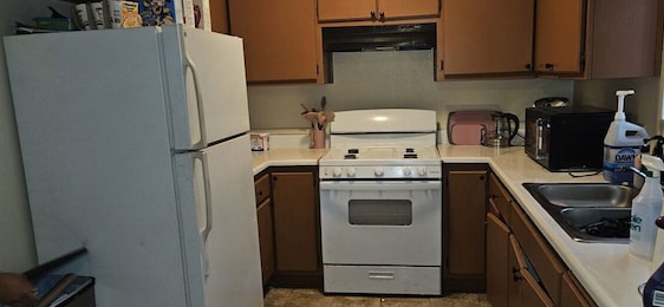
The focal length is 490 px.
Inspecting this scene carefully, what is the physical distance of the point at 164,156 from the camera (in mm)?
1693

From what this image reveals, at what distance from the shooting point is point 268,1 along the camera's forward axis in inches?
125

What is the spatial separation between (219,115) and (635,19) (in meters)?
1.82

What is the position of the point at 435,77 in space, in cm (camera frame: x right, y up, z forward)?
(69, 51, 327)

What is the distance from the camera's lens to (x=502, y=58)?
3.02 meters

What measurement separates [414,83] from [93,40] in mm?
2282

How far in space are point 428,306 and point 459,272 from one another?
0.28 metres

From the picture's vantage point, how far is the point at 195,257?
5.81 feet

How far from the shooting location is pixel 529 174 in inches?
90.7

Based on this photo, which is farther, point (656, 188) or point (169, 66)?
point (169, 66)

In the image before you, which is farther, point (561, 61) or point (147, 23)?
point (561, 61)

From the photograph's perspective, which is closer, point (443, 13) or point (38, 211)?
point (38, 211)

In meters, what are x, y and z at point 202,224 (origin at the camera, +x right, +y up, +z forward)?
(-0.47, -0.26, 1.78)

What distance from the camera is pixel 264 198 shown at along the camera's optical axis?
2.96m

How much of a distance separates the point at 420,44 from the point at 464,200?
104cm

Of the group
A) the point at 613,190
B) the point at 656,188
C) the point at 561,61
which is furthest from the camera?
the point at 561,61

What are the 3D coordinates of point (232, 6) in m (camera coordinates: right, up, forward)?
(-0.66, 0.97, 3.23)

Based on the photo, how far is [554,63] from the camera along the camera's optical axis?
2.59m

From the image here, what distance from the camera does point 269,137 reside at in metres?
3.49

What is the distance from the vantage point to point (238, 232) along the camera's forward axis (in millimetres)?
2179

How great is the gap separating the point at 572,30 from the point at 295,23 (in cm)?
163

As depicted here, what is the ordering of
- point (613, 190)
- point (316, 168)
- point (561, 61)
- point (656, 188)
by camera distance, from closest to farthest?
point (656, 188) < point (613, 190) < point (561, 61) < point (316, 168)

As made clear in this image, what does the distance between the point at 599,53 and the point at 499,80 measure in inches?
47.6
